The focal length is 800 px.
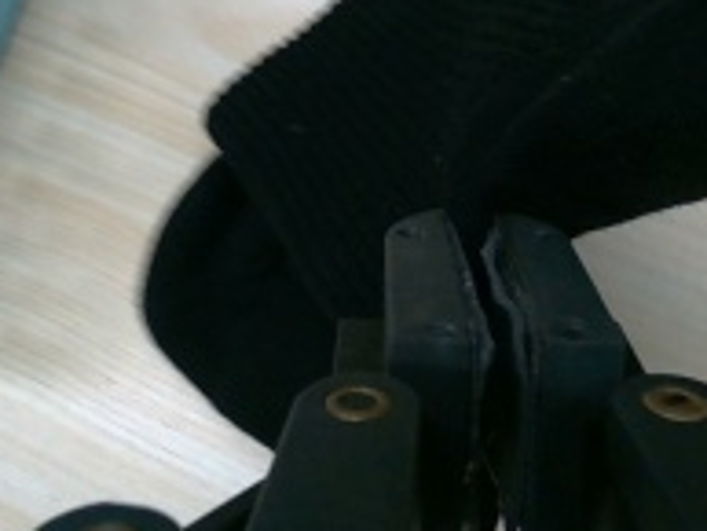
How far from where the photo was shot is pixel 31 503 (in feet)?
0.703

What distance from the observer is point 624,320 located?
184 millimetres

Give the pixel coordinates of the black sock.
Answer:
(613,64)

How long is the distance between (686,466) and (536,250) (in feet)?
0.124

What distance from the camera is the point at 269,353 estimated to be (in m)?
0.194

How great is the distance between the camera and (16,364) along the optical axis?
216 mm

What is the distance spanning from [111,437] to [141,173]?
0.224ft

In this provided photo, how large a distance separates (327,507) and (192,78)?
0.552 feet

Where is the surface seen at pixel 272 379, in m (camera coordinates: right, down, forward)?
(-0.019, 0.027, 0.194)

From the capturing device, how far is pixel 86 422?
0.212 metres

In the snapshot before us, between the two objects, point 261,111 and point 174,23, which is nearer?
point 261,111

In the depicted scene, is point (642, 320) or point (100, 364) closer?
point (642, 320)

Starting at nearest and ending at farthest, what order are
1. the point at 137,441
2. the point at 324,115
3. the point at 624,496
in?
the point at 624,496
the point at 324,115
the point at 137,441

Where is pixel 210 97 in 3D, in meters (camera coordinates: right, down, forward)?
(-0.037, -0.044, 0.208)

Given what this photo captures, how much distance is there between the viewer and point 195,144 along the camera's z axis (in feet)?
0.683

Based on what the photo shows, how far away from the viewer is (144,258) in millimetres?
210

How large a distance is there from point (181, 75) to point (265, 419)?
0.091m

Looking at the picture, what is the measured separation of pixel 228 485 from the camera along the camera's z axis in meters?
0.202
